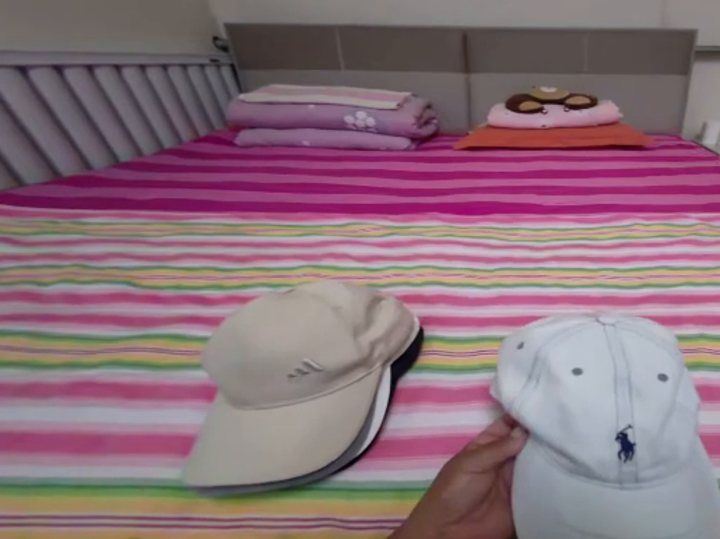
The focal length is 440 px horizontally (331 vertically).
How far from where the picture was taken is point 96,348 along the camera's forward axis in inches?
29.45

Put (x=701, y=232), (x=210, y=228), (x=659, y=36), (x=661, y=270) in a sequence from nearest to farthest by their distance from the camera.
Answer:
1. (x=661, y=270)
2. (x=701, y=232)
3. (x=210, y=228)
4. (x=659, y=36)

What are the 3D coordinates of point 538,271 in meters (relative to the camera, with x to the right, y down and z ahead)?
(0.282, 0.007, 0.696)

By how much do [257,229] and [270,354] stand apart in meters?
0.66

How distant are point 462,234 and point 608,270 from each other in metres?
0.34

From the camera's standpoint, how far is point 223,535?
0.48 metres

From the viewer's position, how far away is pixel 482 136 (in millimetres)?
1558

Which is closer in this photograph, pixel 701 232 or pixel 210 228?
pixel 701 232

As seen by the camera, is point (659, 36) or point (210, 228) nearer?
point (210, 228)

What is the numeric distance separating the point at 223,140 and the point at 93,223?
1.02 meters

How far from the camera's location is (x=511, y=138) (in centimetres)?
150.8

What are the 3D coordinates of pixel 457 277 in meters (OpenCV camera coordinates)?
(0.149, 0.018, 0.720)

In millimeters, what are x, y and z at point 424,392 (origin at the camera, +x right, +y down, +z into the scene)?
(69, 181, 509)

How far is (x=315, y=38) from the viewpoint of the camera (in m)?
2.04

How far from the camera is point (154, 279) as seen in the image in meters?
0.92

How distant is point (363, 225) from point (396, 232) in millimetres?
97

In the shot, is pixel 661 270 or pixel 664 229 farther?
pixel 664 229

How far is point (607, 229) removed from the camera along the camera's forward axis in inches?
31.52

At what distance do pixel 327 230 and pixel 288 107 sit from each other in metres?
1.12

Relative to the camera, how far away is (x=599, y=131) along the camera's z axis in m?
1.40

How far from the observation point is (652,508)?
23.7 centimetres

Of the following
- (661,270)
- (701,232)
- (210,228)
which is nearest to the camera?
(661,270)

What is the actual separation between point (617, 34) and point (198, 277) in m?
1.99
